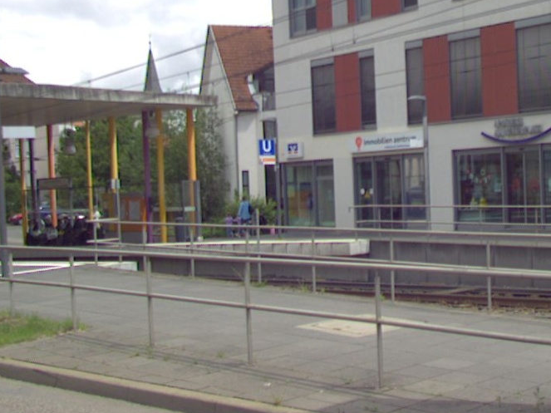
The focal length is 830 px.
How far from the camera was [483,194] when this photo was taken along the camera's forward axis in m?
47.0

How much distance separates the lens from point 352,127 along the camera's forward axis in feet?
104

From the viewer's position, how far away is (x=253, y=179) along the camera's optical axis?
51.6 meters

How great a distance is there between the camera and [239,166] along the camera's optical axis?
51.4 metres

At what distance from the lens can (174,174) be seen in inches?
2172

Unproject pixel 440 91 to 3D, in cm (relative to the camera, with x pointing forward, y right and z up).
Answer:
(2845, 574, 387)

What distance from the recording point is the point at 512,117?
26.3m

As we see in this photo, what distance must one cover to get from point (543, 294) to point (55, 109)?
18664 mm

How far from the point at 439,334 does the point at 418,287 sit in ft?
40.7

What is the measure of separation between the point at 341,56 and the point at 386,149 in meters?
4.25

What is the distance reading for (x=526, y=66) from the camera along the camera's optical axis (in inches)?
1019

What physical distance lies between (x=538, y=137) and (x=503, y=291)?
973 centimetres

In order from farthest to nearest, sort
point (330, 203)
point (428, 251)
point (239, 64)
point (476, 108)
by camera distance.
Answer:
1. point (239, 64)
2. point (330, 203)
3. point (476, 108)
4. point (428, 251)

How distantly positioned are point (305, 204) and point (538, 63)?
17254mm

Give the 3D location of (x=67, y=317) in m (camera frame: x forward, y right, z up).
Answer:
(11.06, -2.71, -1.41)

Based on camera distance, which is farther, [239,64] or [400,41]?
[239,64]

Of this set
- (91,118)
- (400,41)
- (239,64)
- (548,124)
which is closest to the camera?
(548,124)

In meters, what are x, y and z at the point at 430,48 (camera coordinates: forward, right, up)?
(28.67, 5.46, 5.36)

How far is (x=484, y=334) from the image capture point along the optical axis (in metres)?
8.48

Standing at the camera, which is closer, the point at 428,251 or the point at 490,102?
the point at 428,251

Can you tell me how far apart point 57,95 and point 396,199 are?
14496mm

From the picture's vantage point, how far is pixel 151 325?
32.5ft

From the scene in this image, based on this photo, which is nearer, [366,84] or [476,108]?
[476,108]
